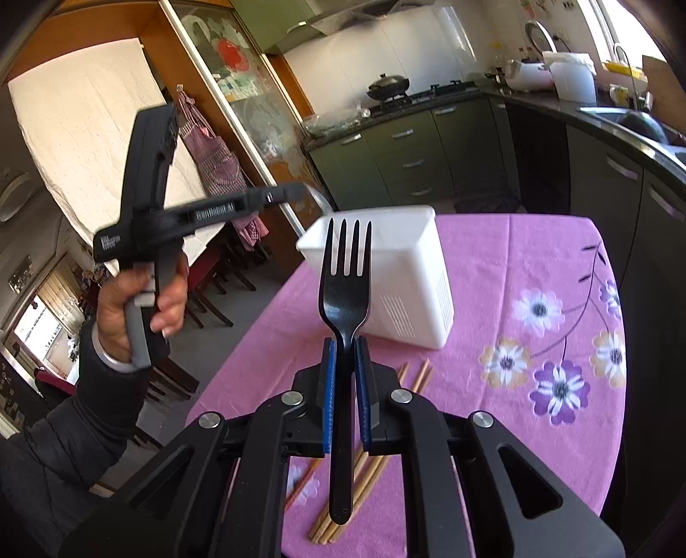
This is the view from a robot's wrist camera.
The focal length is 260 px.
Operator: What's the distance from my viewpoint to the surface at x=486, y=453? Reply in plain English.
Robot: In camera coordinates, the surface at x=486, y=453 has a depth of 52 millimetres.
Operator: Which of these is closer to the viewer: the surface at x=515, y=389 or the surface at x=248, y=89? Reply in plain English.
Robot: Of the surface at x=515, y=389 and the surface at x=248, y=89, the shallower in depth is the surface at x=515, y=389.
Operator: Based on this photo, what's the distance between the surface at x=379, y=428 and the surface at x=248, y=89? Reply in plain English.
Robot: The distance separating the surface at x=379, y=428 and the surface at x=248, y=89 is roughly 1758 millimetres.
Operator: Out of the surface at x=555, y=298 and the surface at x=379, y=428, which is closer in? Reply in plain English.
Robot: Comparing how far the surface at x=555, y=298 and the surface at x=379, y=428 are from the camera, the nearer is the surface at x=379, y=428.
